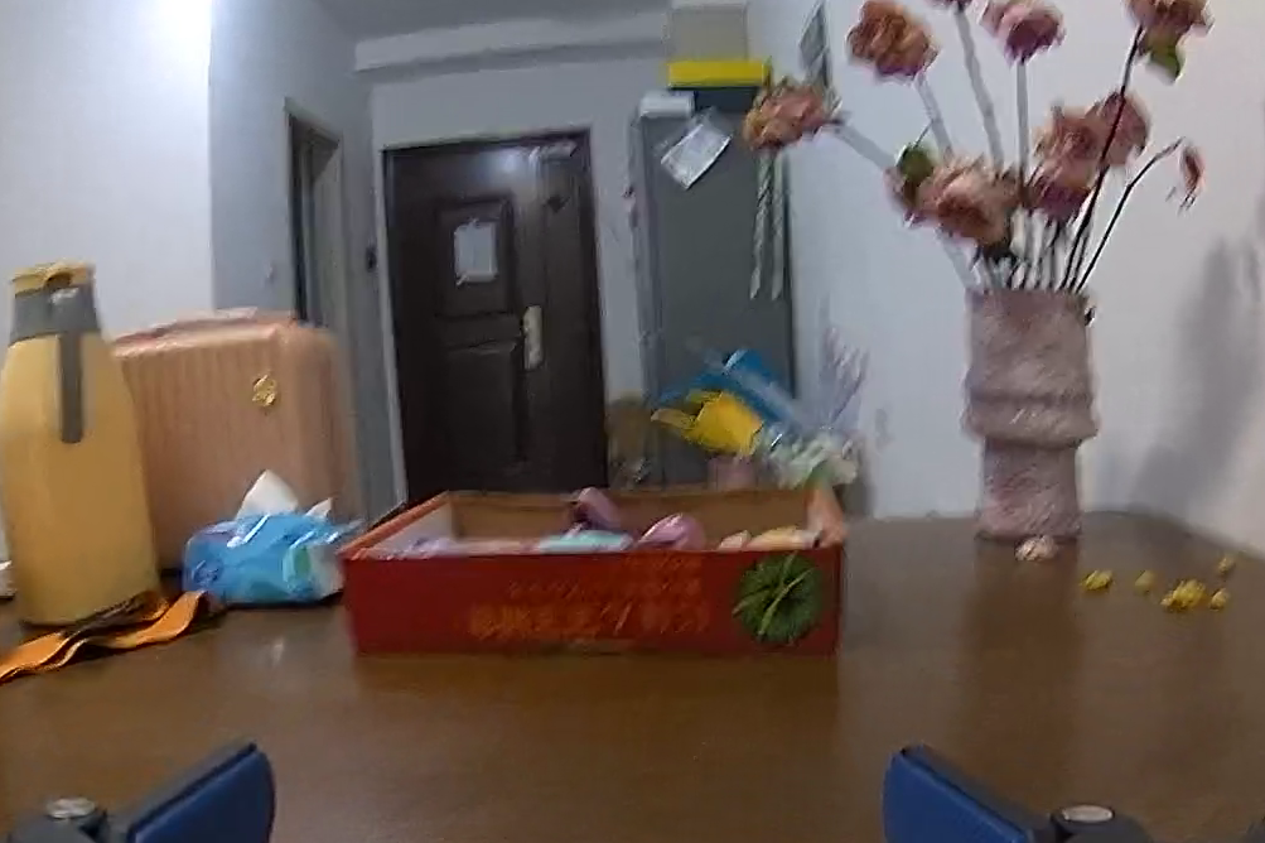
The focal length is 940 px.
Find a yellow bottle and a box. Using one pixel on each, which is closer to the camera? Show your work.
Yellow bottle: at (64, 433), depth ~ 68.9 cm
Box: at (709, 598), depth ~ 57.4 cm
Comparison: 57.4 < 68.9
Closer: box
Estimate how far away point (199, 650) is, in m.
0.653
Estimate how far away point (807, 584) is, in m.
0.561
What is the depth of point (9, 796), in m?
0.409
